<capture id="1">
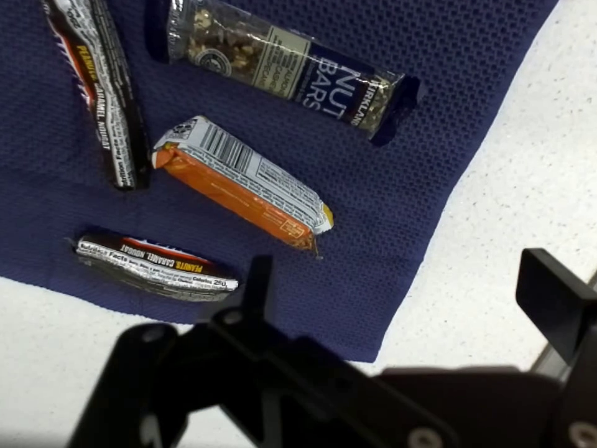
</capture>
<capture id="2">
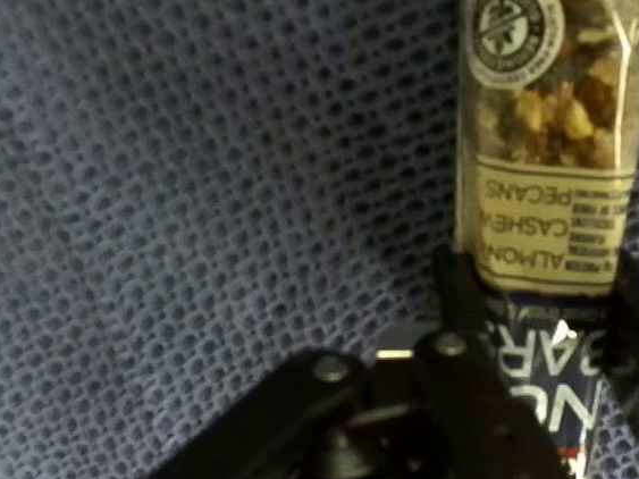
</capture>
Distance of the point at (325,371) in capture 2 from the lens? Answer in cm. It's roughly 12.1 cm from the lens.
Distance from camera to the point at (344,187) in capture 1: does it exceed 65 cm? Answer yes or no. No
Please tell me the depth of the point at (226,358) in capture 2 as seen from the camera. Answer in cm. It's roughly 20.2 cm from the lens.
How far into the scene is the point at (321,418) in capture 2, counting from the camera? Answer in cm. Approximately 11.3 cm.
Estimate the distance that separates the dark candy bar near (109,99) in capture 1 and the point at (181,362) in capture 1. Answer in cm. Estimated: 20.3 cm.
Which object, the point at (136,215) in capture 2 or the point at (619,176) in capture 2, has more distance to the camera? My answer is the point at (136,215) in capture 2.
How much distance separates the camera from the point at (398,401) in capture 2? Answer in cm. 12.2 cm from the camera.
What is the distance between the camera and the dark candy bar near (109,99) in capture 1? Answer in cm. Somewhere near 26.1 cm.
